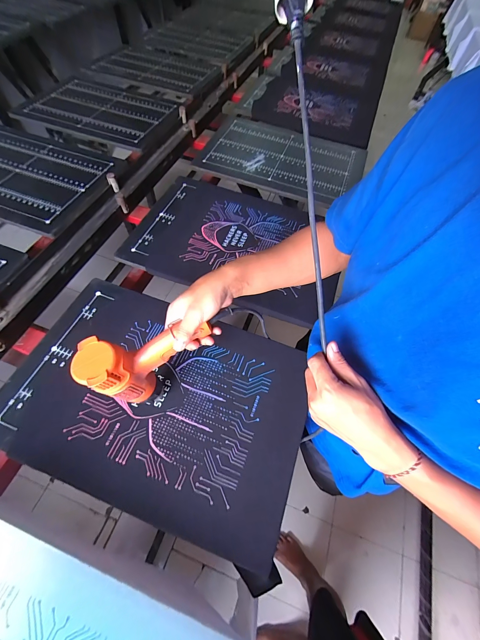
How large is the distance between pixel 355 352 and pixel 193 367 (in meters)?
0.344

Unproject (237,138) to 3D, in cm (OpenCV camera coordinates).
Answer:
(-0.9, -74.2, 107.4)

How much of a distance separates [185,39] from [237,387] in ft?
6.518

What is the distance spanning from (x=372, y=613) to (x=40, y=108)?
100.33 inches

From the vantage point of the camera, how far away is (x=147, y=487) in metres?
0.465

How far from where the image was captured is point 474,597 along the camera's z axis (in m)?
1.145

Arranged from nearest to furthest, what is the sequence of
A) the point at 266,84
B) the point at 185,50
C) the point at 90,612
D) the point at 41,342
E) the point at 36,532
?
1. the point at 90,612
2. the point at 36,532
3. the point at 41,342
4. the point at 266,84
5. the point at 185,50

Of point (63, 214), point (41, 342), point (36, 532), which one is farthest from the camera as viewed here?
point (63, 214)

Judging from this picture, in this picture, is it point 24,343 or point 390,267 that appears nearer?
point 390,267

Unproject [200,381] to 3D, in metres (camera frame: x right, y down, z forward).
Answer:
(-0.084, 0.132, 0.564)

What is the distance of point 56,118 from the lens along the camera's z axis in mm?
1096

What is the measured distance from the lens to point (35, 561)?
0.411m

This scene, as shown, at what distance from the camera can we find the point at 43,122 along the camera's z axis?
107.0cm

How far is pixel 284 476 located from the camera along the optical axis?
488mm

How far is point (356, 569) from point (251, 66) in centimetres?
253.6

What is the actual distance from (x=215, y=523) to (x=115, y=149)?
4.119 ft

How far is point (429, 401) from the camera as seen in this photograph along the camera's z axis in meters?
0.250

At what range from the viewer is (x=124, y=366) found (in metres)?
0.357

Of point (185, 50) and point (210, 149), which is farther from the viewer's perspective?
point (185, 50)

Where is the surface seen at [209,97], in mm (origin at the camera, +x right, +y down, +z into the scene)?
(-143, -1046, 1236)

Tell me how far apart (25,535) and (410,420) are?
0.602 metres

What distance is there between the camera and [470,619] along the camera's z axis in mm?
1104

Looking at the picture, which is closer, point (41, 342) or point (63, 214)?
point (41, 342)
